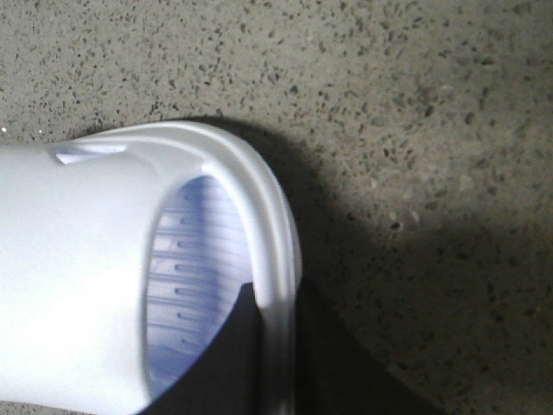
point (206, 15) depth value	15.9 cm.
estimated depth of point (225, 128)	15.6 cm.
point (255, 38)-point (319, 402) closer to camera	Point (319, 402).
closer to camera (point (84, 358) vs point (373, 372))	Point (373, 372).
